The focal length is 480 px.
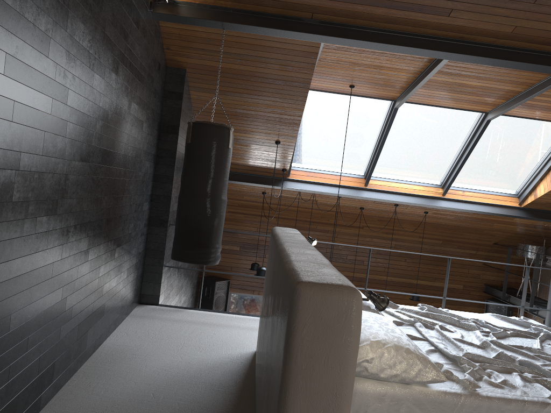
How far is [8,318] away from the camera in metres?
2.18

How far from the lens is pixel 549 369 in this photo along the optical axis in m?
2.54

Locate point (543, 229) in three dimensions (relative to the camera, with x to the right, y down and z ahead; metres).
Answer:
(4.95, 0.45, 8.83)

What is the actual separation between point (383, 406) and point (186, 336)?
2638 mm

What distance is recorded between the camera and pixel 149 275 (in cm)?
529

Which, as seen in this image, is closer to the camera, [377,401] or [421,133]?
[377,401]

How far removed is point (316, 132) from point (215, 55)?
8.84 feet

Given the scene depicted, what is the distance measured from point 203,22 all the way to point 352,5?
1.32 m

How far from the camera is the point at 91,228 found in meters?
3.25

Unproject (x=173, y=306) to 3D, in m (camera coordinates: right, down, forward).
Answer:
(-1.14, 1.13, 5.34)

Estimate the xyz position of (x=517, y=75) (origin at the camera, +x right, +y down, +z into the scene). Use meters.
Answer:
(2.71, -1.46, 5.33)

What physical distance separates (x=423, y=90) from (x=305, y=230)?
448 cm

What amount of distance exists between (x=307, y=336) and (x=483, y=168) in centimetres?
694

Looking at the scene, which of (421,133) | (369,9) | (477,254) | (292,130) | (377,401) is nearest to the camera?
(377,401)

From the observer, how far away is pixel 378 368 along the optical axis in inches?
82.0

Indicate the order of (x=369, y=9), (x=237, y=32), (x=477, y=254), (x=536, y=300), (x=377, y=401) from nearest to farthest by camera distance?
(x=377, y=401) < (x=369, y=9) < (x=237, y=32) < (x=536, y=300) < (x=477, y=254)

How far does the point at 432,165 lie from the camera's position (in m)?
7.68

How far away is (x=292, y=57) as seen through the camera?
16.0 ft

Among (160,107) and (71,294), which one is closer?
(71,294)

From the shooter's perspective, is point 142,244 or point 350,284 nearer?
point 350,284

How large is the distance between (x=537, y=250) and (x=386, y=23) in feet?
21.3

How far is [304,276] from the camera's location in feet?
5.58

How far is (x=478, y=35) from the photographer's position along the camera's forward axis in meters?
4.32
